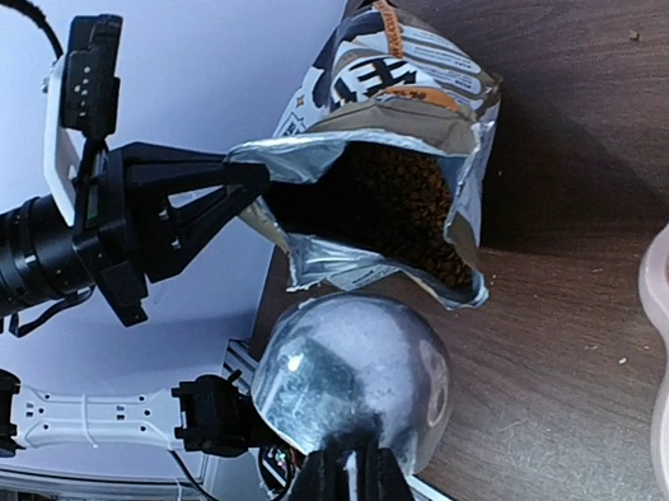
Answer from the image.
the rounded metal scoop_width: 4.9cm
